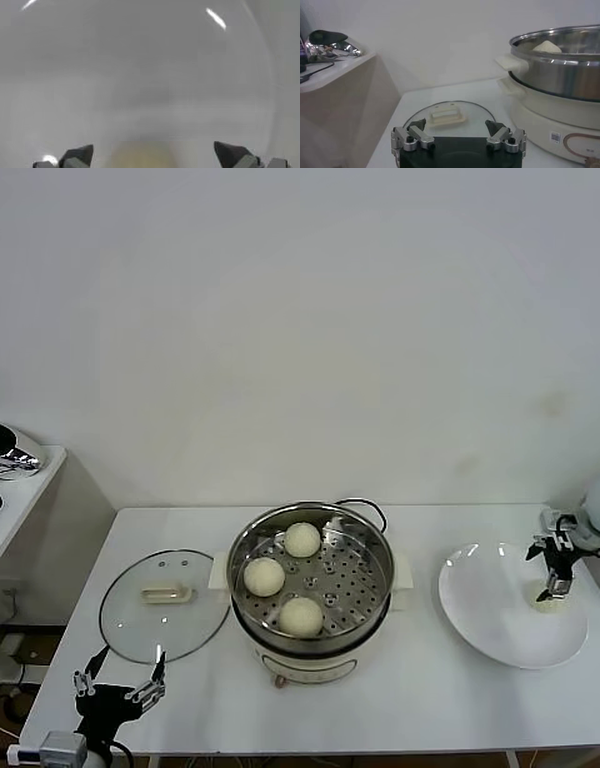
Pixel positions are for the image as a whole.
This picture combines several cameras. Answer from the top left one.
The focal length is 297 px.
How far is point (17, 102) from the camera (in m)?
0.280
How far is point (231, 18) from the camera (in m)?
0.295
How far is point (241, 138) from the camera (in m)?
0.310
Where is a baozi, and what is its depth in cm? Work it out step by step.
Location: (142, 155)
Edges: (110, 159), (174, 159)
Span in the image = 174 − 110 = 64 px
Actual span ≈ 6.7 cm
Distance from the camera = focal length × actual span / span in the image = 297 × 6.7 / 64 = 31.1 cm
